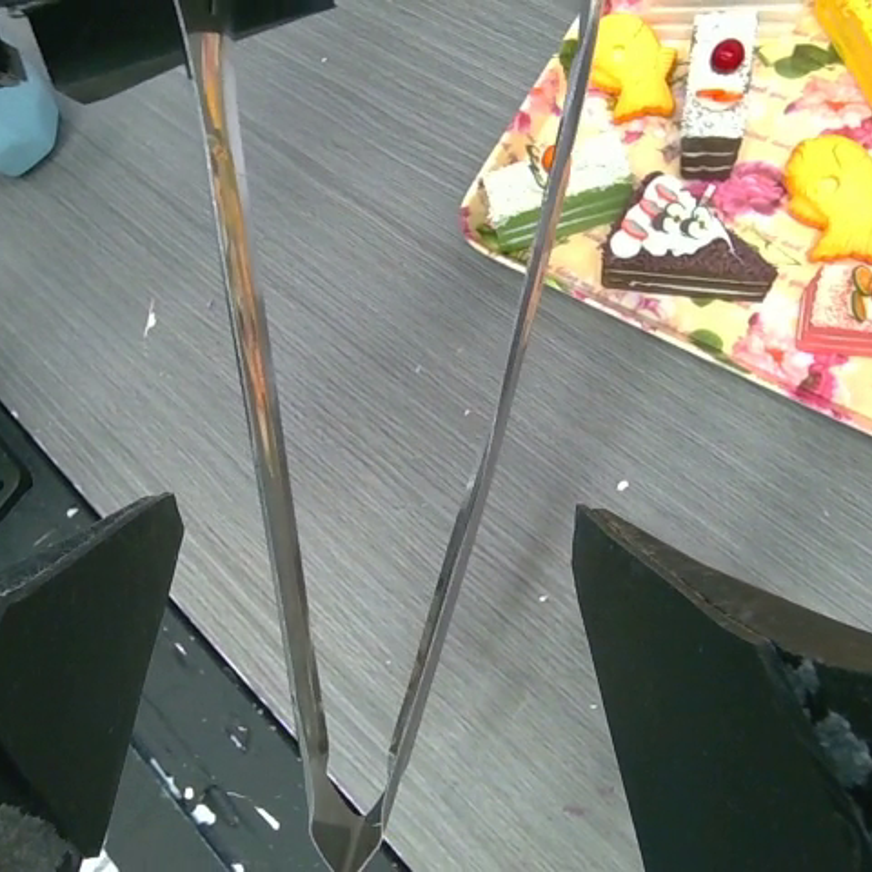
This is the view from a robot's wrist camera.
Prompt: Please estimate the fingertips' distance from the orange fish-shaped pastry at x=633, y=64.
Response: 0.304 metres.

